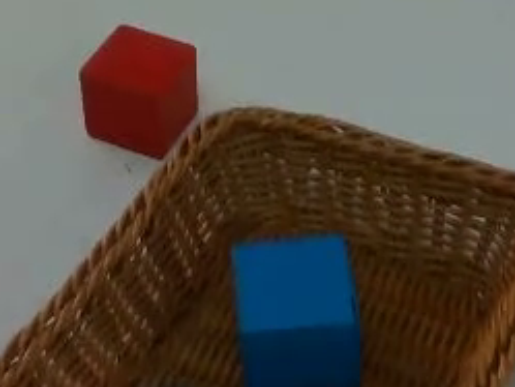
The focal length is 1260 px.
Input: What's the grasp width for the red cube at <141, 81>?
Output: about 6.8 centimeters
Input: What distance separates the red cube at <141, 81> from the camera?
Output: about 67.0 centimeters
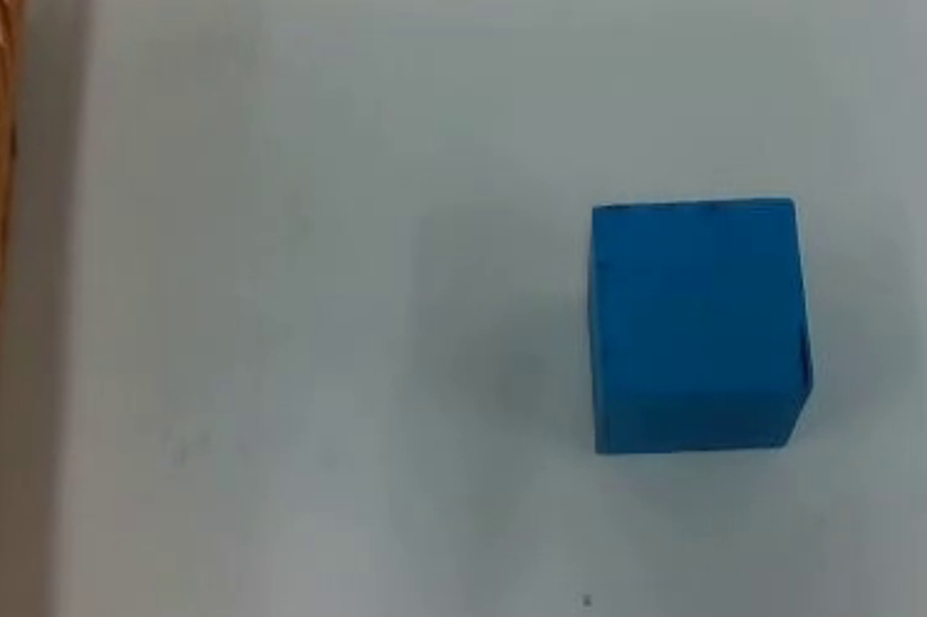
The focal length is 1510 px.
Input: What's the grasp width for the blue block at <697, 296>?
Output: about 5.0 centimeters
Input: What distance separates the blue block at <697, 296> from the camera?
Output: about 35.4 centimeters
